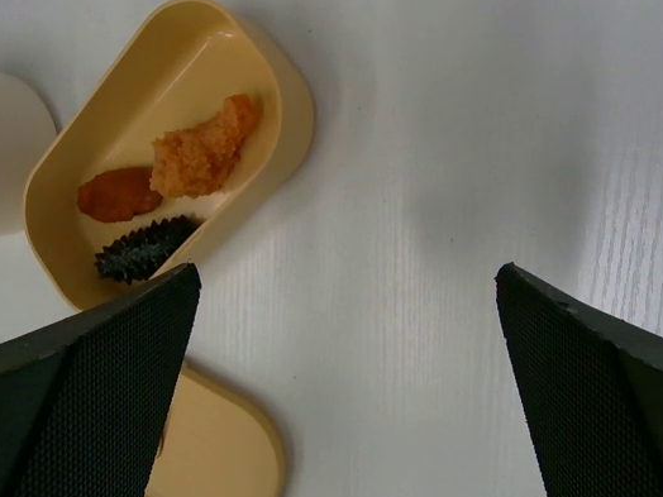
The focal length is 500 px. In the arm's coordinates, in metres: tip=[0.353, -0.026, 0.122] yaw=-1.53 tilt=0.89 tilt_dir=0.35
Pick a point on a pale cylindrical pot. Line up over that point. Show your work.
Pale cylindrical pot: at (6, 127)
Going straight down, the gripper lands at: (422, 238)
Error right in the image ≈ -0.246 m
Error up in the image ≈ 0.061 m
Image right, in the arm's axes = (cos(yaw), sin(yaw)) = (cos(-1.53), sin(-1.53)) = (0.041, -0.999)
Image up, in the arm's axes = (-sin(yaw), cos(yaw)) = (0.999, 0.041)
Move = error right × image right + error up × image up = -0.246 × (0.041, -0.999) + 0.061 × (0.999, 0.041) = (0.051, 0.248) m
Goal = tip + move = (0.353, -0.026) + (0.051, 0.248) = (0.404, 0.222) m
Length of the move = √(0.051² + 0.248²) = 0.253 m
Lined up before the move (within 0.02 m)? 0.253 ≥ 0.02, so no
